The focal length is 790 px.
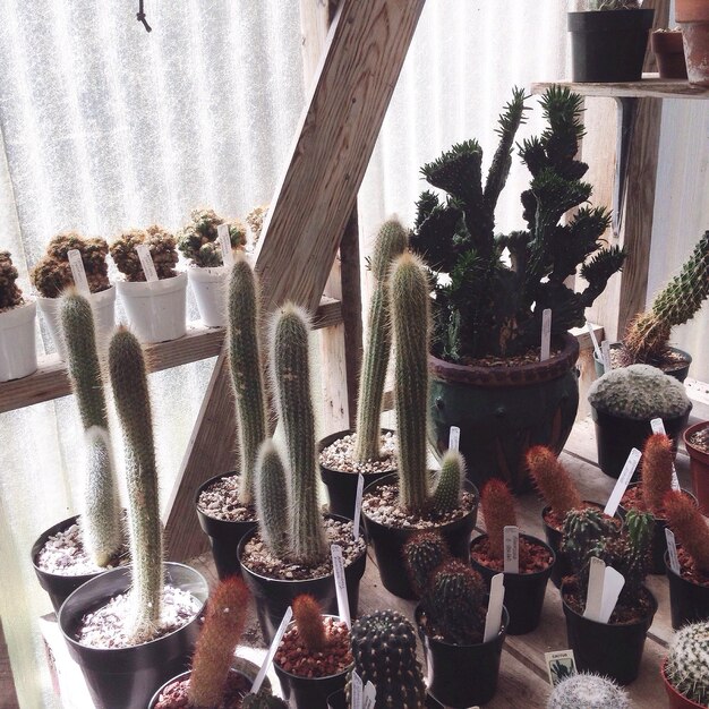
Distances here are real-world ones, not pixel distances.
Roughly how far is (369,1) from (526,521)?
113 cm

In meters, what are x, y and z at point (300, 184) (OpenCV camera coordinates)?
(-0.11, -0.36, 1.67)

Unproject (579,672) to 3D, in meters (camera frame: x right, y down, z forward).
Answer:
(0.35, 0.50, 1.24)

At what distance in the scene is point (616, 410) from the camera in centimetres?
177

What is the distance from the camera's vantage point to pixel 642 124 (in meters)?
2.24

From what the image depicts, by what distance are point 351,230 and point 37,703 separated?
1409mm

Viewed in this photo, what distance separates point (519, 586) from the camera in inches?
51.5

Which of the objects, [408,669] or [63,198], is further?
[63,198]

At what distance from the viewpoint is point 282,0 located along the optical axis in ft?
6.08

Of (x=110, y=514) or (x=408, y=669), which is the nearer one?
(x=408, y=669)

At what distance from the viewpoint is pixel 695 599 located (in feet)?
4.14

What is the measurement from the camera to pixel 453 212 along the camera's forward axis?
5.32ft

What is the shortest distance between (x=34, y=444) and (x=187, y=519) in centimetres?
42

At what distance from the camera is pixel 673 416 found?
1.75 meters

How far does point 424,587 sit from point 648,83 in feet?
3.99

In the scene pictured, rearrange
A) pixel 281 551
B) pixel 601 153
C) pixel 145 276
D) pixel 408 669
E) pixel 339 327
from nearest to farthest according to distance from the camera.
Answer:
1. pixel 408 669
2. pixel 281 551
3. pixel 145 276
4. pixel 339 327
5. pixel 601 153

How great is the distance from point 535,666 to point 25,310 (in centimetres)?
110

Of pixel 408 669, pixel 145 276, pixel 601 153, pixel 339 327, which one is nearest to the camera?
pixel 408 669

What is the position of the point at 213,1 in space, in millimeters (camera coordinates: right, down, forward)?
(-316, -790, 1772)

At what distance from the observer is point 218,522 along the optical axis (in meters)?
1.46

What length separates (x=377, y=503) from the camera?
58.6 inches

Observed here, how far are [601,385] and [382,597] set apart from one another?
0.72m
